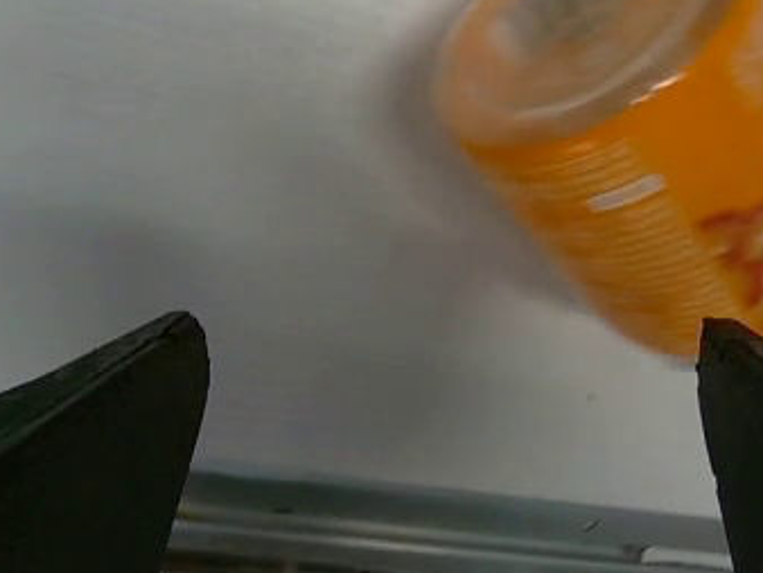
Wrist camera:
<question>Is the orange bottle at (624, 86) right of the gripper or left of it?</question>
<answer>right</answer>
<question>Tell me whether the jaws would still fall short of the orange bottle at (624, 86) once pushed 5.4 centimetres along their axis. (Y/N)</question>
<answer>N</answer>
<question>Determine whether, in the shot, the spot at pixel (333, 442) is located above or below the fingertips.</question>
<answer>below</answer>
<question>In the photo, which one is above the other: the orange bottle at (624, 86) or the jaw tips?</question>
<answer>the orange bottle at (624, 86)</answer>
